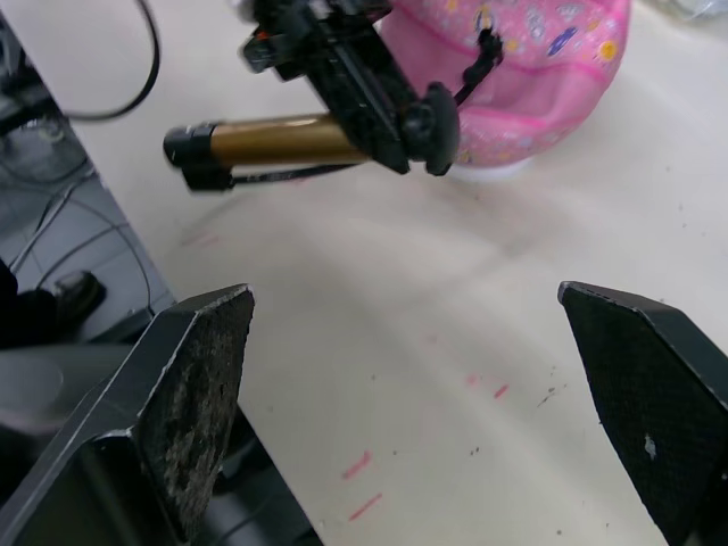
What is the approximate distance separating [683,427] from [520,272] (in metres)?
0.26

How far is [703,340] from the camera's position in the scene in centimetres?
6.7

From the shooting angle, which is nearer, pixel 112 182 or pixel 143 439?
pixel 143 439

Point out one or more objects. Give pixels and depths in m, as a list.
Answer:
- thin black hose (486,50): 0.304 m

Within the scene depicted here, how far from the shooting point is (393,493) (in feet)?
0.79

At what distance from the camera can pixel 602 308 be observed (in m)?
0.09

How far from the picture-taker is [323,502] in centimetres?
24.1

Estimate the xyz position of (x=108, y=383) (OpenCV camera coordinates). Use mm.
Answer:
(-36, 16, 62)

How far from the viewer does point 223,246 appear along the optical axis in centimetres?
32.4

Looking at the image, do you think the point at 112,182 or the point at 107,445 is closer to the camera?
the point at 107,445

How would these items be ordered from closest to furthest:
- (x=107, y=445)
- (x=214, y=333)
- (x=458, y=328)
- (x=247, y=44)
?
1. (x=107, y=445)
2. (x=214, y=333)
3. (x=247, y=44)
4. (x=458, y=328)

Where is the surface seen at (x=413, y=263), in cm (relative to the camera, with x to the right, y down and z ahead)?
(3.4, -0.4, 31.4)

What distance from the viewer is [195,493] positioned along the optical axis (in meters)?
0.07

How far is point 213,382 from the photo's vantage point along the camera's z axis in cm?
7.7

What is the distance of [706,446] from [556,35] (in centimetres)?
29.9

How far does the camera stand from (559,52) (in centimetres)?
28.6

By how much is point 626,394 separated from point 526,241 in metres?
0.26

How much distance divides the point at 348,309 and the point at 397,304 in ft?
0.11
